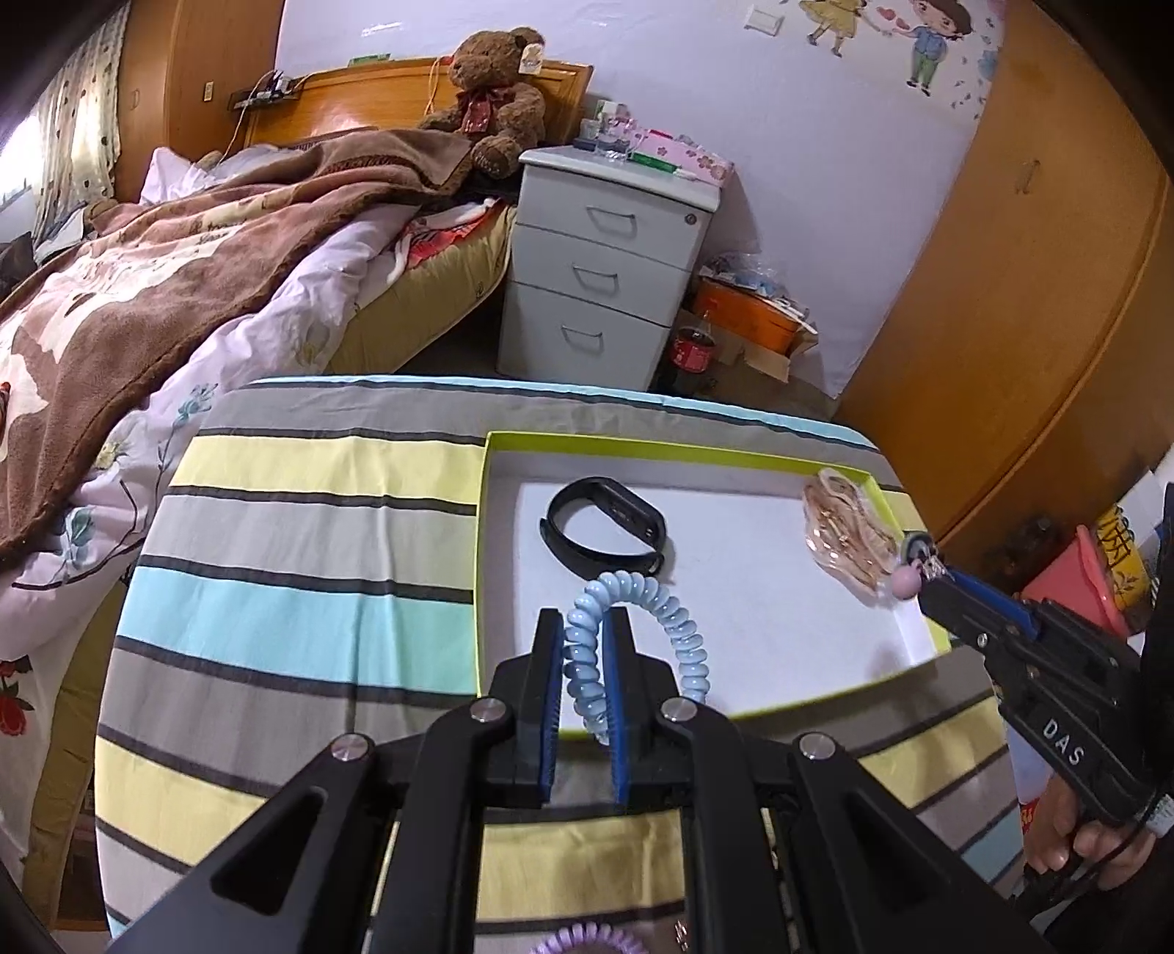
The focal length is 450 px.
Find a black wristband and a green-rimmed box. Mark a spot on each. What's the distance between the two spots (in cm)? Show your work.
Black wristband: at (609, 494), depth ≈ 24.3 cm
Green-rimmed box: at (789, 634), depth ≈ 22.8 cm
Difference in the image plane ≈ 12.8 cm
Depth difference = 24.3 − 22.8 = 1.5 cm
Straight-line distance = √(difference in the image plane² + depth difference²) = √(12.8² + 1.5²) = 12.9 cm
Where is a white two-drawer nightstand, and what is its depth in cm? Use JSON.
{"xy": [605, 236], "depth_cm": 79.6}
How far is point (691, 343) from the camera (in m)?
1.01
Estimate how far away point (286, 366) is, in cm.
41.3
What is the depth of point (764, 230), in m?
1.04
